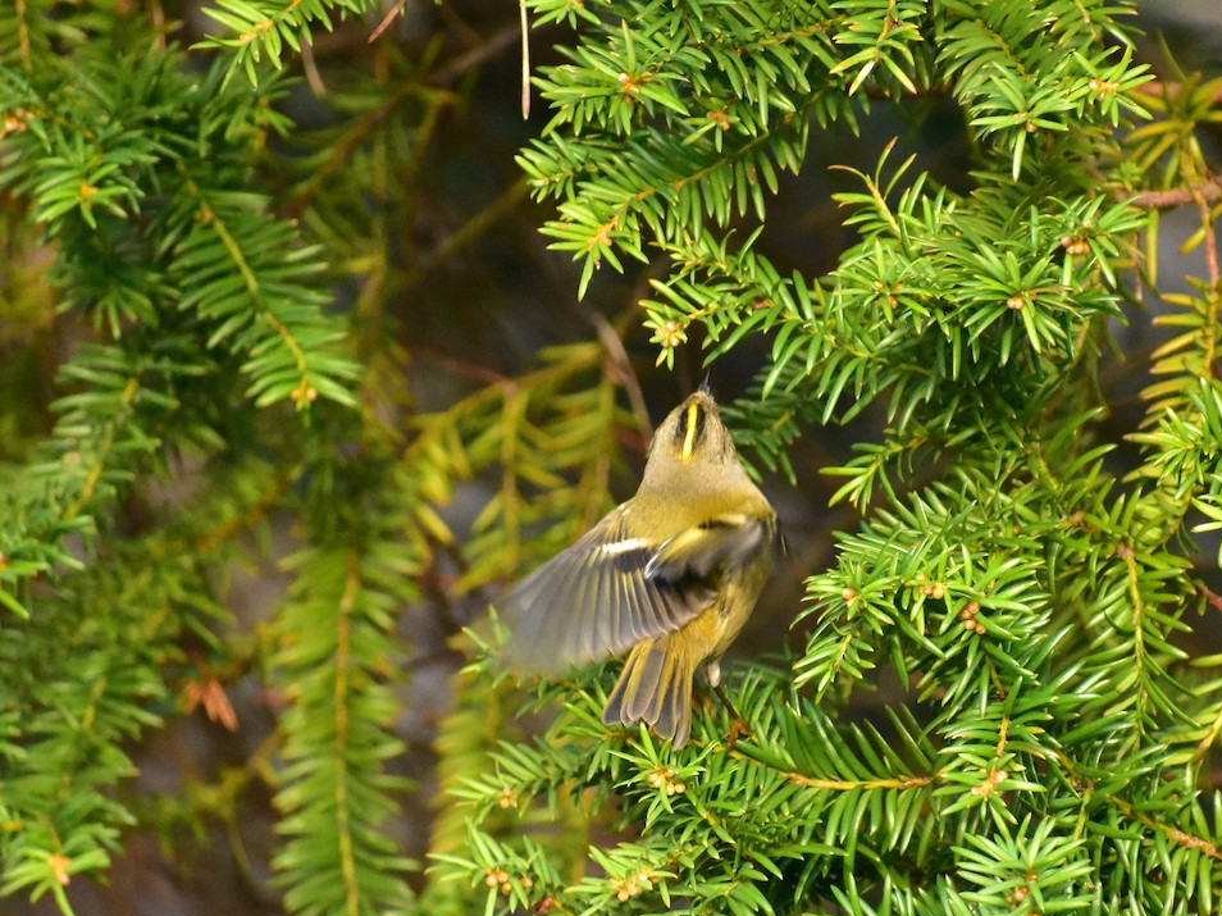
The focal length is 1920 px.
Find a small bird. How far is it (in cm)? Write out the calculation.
Position in the image: (653, 577)
Opposite edges: (605, 721), (733, 445)
Apparent span = sqrt((733 - 605)**2 + (721 - 445)**2) = 304 px
Actual span ~ 7.2 cm
Depth = focal length * actual span / apparent span = 1920 * 7.2 / 304 = 45.5 cm
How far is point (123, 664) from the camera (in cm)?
44.9
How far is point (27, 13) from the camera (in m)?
0.427
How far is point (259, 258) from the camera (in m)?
0.430
